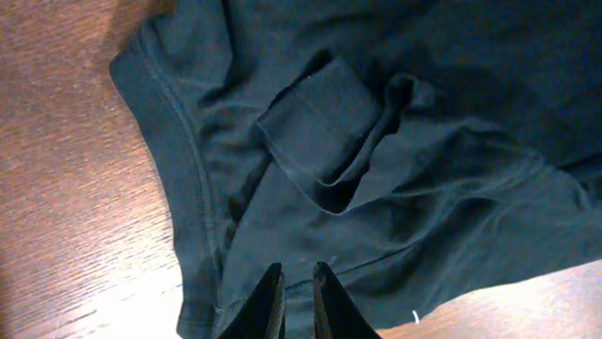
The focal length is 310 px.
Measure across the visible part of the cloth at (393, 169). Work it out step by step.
Real size ≈ 22.0 cm
Edges: (158, 169), (556, 169)
Apparent size = 556 - 158 = 398 px
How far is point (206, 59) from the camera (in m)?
0.131
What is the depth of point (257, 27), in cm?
13.1
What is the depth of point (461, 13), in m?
0.144
